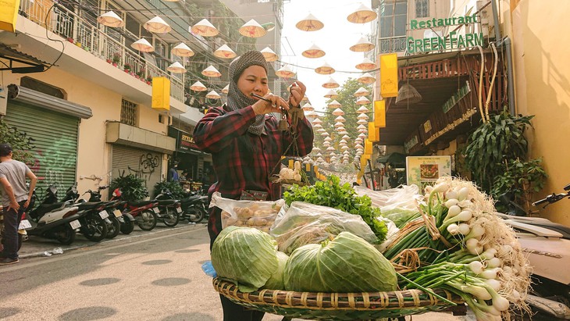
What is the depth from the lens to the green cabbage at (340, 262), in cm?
116.1
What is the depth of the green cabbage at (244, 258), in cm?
131.8
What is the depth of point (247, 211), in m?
1.771
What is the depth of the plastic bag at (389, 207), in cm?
210.5
